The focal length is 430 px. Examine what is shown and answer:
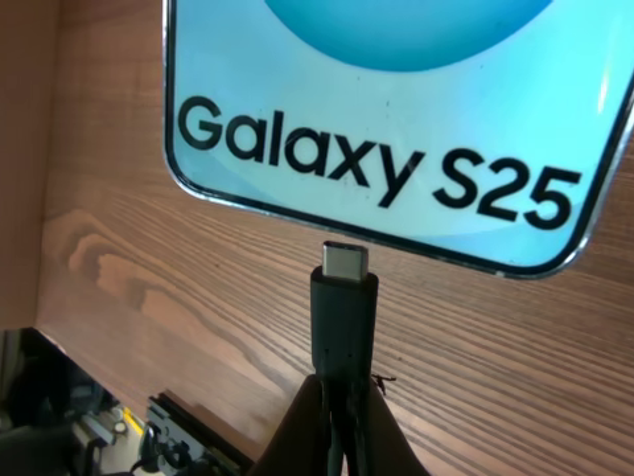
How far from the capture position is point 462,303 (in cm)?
30.5

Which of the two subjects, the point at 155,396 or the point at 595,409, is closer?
the point at 595,409

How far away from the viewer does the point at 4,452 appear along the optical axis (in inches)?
84.02

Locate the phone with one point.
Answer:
[387,126]

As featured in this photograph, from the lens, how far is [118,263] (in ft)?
1.989

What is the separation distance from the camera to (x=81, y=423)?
7.634ft

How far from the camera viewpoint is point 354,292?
8.3cm

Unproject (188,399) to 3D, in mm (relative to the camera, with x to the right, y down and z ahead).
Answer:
(-150, 190, 511)

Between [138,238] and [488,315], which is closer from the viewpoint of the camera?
[488,315]

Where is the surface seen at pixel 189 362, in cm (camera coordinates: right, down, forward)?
(-14.8, 14.6, 50.8)

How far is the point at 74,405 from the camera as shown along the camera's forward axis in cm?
206.4

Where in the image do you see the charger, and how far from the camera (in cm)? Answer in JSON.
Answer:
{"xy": [345, 315], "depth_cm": 8.4}

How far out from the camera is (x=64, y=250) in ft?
2.338

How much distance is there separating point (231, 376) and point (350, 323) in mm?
412

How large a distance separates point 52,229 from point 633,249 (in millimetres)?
805

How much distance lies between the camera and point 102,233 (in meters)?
0.634

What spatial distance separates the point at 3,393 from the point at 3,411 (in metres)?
0.086

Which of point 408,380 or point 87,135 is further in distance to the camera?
point 87,135

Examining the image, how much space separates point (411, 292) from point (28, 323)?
0.753m
